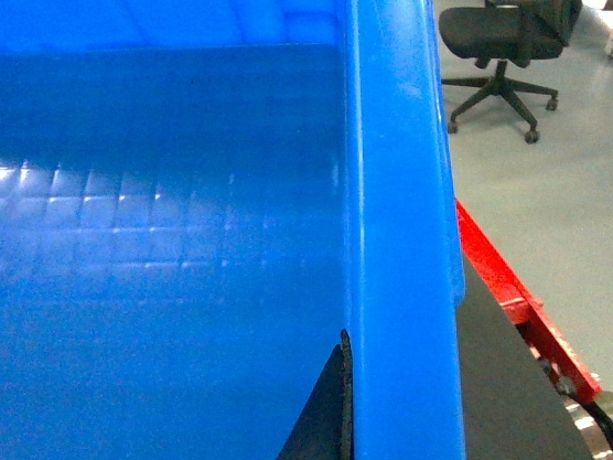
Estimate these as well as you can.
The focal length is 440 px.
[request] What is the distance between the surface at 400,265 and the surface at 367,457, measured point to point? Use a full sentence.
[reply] From the surface at 400,265 to the surface at 367,457 it is 2.8 cm.
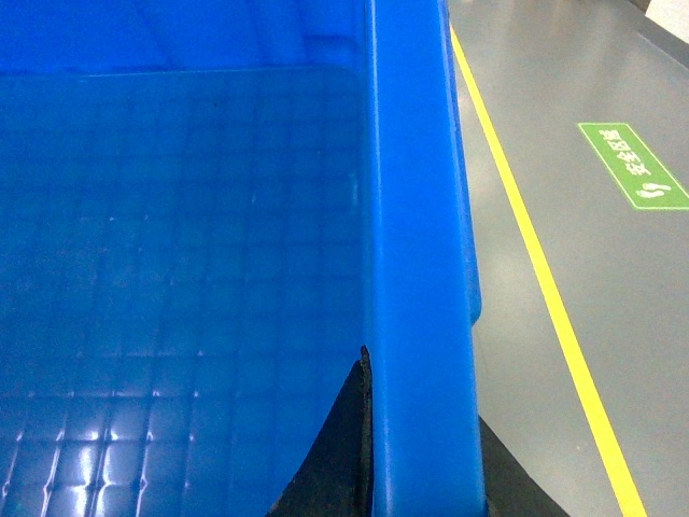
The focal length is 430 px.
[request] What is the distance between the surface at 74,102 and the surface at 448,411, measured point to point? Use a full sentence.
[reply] From the surface at 74,102 to the surface at 448,411 it is 31.8 cm.
